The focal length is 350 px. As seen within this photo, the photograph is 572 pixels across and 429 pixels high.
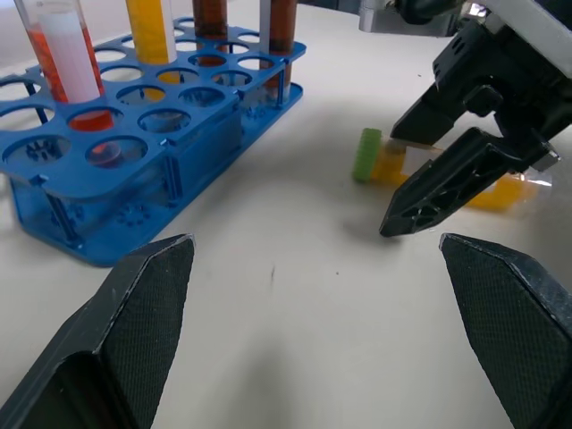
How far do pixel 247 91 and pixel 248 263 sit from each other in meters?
0.120

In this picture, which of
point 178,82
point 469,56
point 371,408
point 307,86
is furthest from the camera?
point 307,86

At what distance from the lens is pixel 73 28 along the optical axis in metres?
0.181

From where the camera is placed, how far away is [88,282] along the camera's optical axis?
165mm

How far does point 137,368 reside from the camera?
0.066m

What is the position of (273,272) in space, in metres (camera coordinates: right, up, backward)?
(-0.006, -0.028, -0.175)

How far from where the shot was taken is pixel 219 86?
230 mm

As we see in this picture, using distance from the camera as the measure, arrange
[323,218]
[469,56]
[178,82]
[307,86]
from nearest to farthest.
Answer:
[469,56] < [323,218] < [178,82] < [307,86]

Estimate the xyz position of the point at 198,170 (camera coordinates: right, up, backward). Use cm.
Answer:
(-5.2, 2.8, -21.5)

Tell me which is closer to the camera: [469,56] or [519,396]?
[519,396]

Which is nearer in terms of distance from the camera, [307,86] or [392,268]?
[392,268]

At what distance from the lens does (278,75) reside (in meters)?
0.286

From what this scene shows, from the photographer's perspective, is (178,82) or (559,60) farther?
(178,82)

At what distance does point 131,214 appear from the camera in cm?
19.9

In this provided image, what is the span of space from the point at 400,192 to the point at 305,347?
0.302ft

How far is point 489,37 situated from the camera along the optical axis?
0.157m

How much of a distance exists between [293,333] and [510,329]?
0.310 ft

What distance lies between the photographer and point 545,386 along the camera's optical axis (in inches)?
2.40

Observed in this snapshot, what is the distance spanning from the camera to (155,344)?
74 millimetres

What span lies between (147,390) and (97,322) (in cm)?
1.9

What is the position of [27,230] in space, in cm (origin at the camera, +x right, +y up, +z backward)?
(-13.5, -0.7, -18.4)

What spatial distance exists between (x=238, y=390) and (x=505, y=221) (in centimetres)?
18.3

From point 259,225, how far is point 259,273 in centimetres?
3.5
